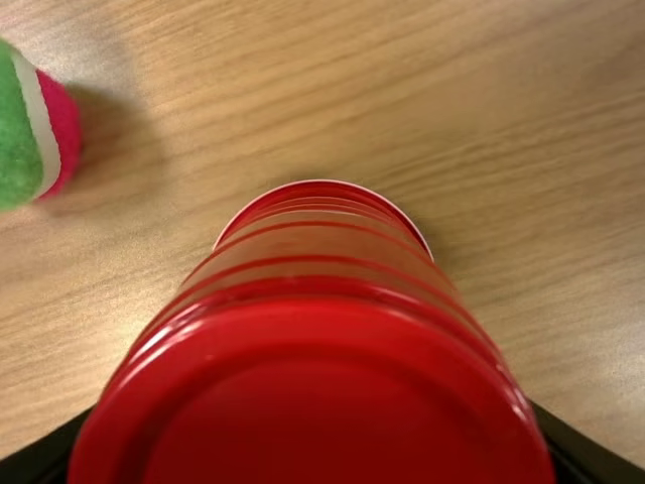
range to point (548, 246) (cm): 18
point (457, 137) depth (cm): 17
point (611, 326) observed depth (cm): 18
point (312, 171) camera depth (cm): 18
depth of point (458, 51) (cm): 17
